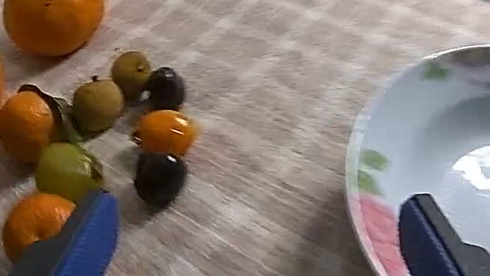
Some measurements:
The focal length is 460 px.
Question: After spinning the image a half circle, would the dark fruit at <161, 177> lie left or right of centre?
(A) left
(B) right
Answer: B

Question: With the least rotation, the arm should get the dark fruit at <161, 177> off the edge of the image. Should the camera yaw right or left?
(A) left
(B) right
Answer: B

